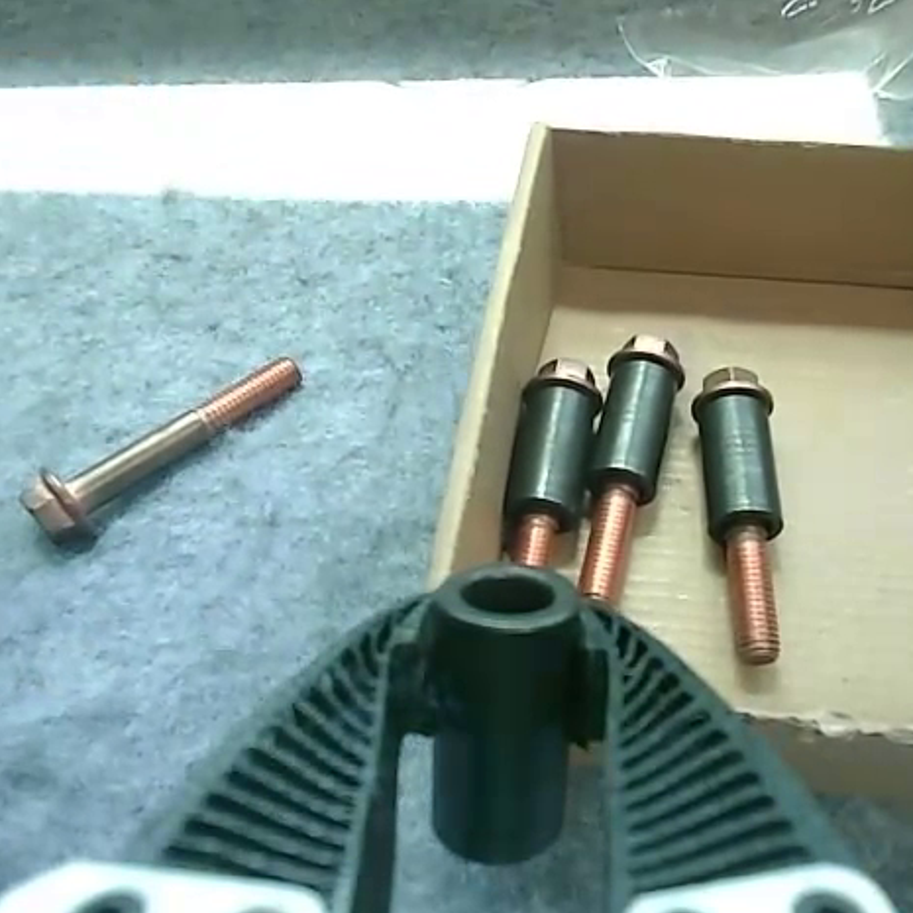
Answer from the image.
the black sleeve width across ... 21 millimetres
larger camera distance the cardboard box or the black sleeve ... the cardboard box
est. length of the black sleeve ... 41 millimetres
